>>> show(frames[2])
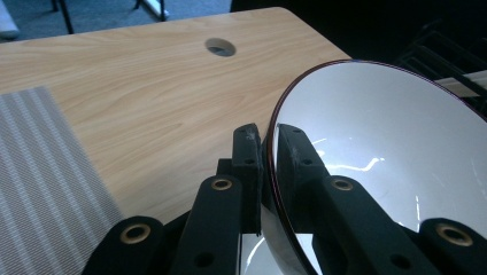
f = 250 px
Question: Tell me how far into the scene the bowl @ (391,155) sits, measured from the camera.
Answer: Approximately 173 mm

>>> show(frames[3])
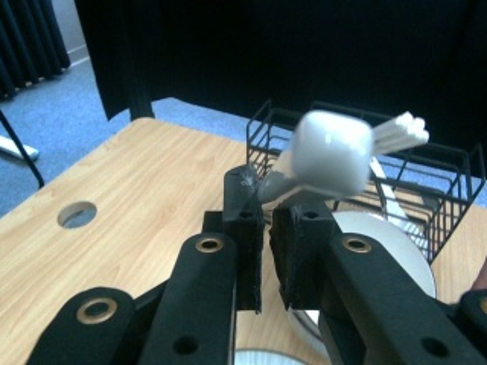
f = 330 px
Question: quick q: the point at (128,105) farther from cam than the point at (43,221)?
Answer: Yes

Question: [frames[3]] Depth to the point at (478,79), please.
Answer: Approximately 1026 mm

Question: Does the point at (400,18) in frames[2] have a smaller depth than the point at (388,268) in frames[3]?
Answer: No

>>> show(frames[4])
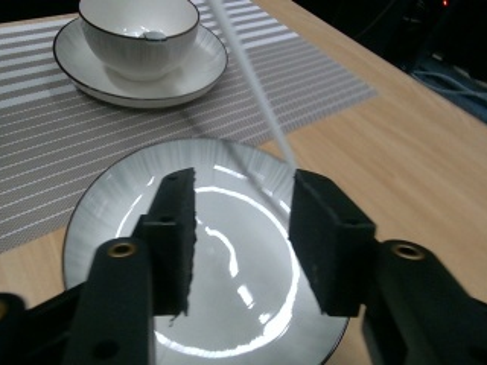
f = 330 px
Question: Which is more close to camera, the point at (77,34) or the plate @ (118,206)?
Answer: The plate @ (118,206)

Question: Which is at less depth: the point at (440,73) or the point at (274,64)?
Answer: The point at (274,64)

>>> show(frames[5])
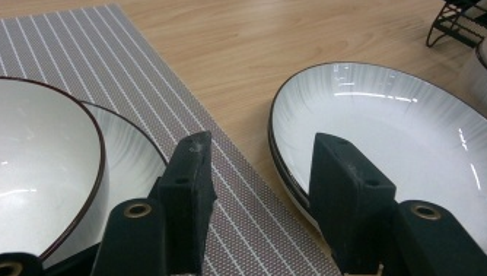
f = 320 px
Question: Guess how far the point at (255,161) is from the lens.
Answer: Approximately 234 mm

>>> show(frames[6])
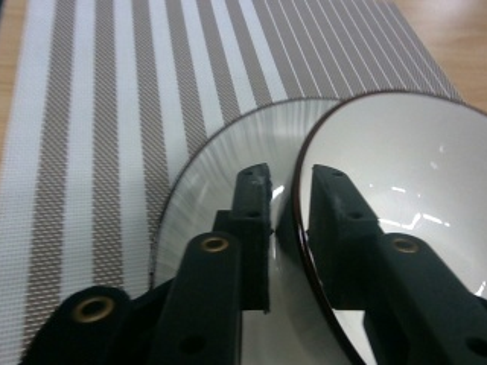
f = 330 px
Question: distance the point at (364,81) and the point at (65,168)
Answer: Approximately 201 mm

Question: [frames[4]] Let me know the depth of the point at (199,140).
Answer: Approximately 257 mm

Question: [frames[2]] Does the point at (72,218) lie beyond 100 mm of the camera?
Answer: Yes

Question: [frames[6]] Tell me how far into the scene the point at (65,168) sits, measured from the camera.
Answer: Approximately 156 mm

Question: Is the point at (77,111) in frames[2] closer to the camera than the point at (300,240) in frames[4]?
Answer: No

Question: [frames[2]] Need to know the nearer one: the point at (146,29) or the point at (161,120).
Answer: The point at (161,120)

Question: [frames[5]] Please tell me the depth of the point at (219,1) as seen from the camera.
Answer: Approximately 406 mm

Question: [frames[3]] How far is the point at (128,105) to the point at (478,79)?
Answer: Approximately 1340 mm

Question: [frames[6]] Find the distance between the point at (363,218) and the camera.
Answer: Approximately 73 mm

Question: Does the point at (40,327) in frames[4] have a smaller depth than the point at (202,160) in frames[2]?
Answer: Yes

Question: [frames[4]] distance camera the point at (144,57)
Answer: Approximately 287 mm

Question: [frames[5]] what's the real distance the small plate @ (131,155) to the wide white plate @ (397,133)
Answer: Approximately 206 mm

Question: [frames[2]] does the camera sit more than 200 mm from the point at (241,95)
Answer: Yes

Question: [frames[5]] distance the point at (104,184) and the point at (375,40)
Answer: Approximately 375 mm

